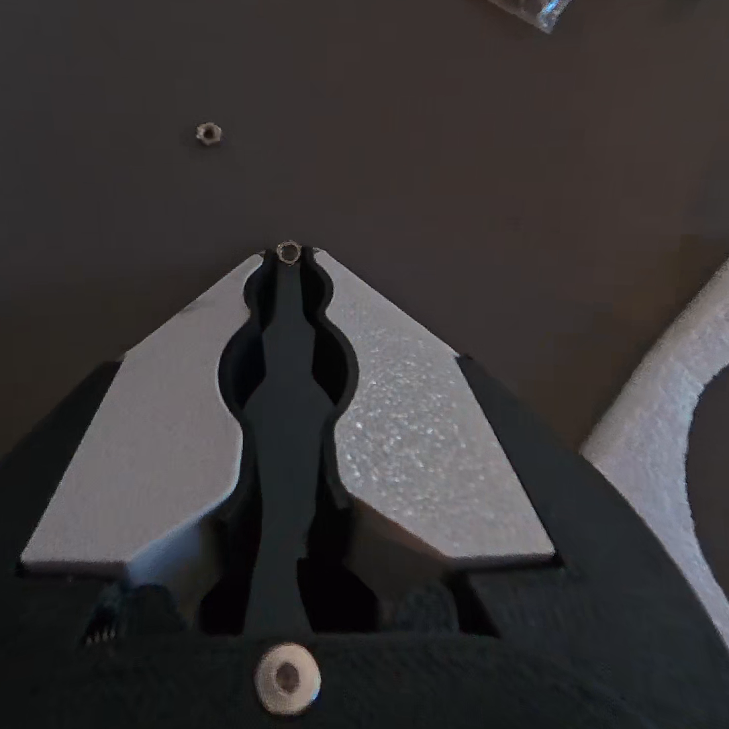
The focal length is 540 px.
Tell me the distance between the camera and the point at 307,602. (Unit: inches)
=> 5.9
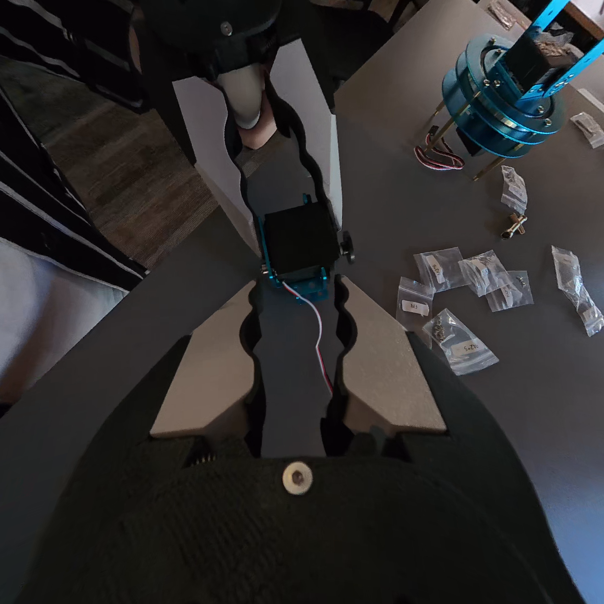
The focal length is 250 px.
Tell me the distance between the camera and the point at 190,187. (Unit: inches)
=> 53.2
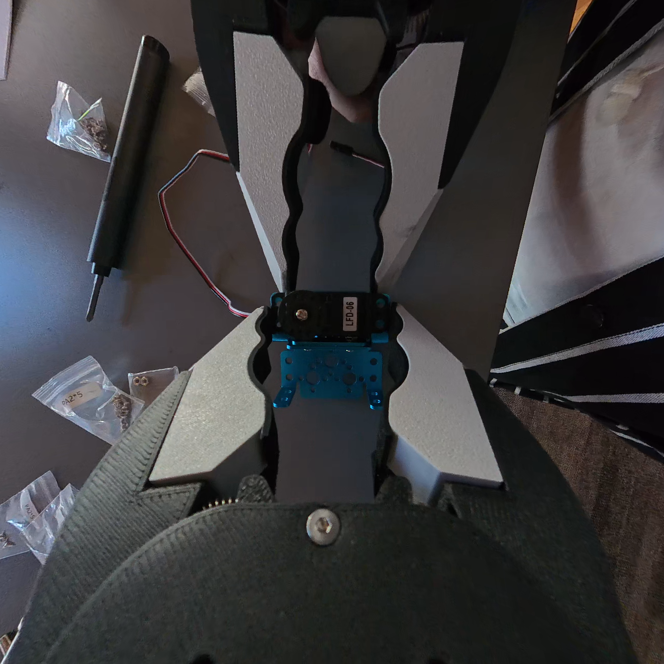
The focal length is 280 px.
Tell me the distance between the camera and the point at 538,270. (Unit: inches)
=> 7.8
